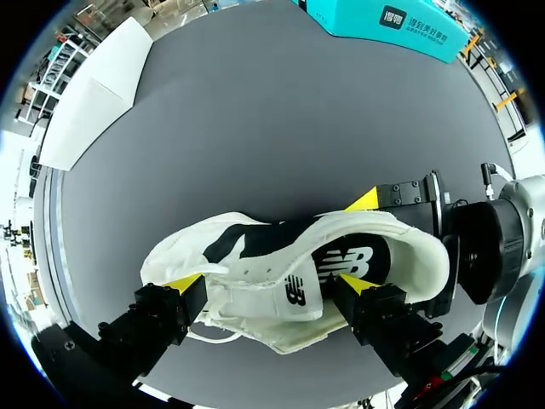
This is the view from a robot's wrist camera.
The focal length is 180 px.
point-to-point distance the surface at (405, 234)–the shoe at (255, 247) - 11.0 cm
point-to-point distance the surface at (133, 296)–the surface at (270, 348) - 24.8 cm
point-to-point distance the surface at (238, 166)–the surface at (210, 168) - 3.7 cm
